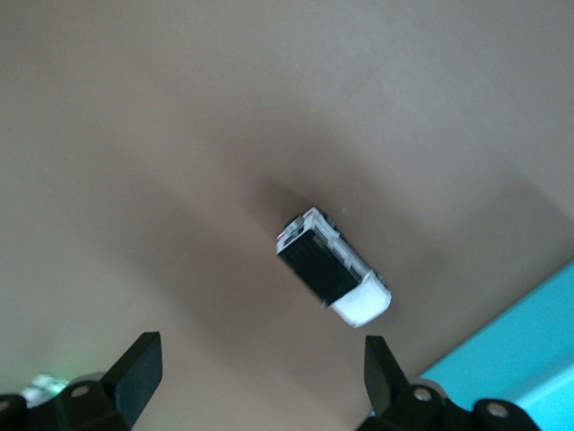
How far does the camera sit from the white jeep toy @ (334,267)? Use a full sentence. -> The white jeep toy @ (334,267) lies at roughly 288mm from the camera.
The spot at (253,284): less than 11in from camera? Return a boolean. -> False
